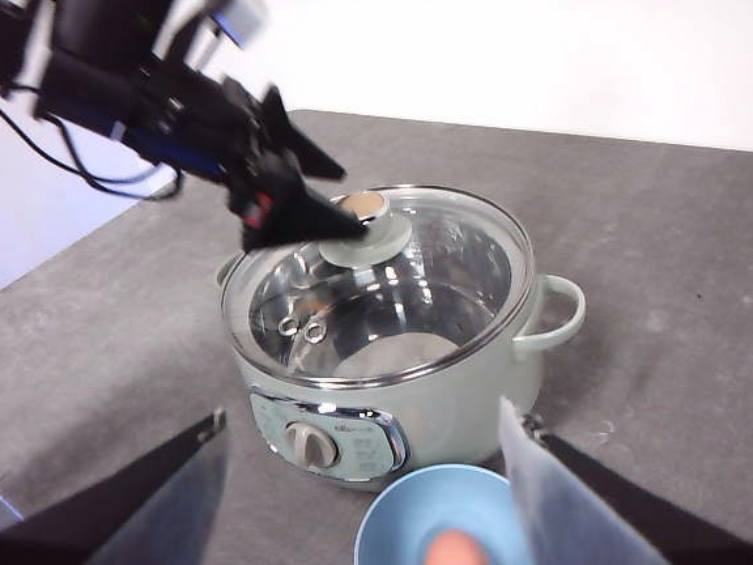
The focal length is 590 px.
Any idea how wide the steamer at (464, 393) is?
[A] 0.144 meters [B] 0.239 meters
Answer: B
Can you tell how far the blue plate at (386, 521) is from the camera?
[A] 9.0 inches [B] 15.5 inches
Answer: B
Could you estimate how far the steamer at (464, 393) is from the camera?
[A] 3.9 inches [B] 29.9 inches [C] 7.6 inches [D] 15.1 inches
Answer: D
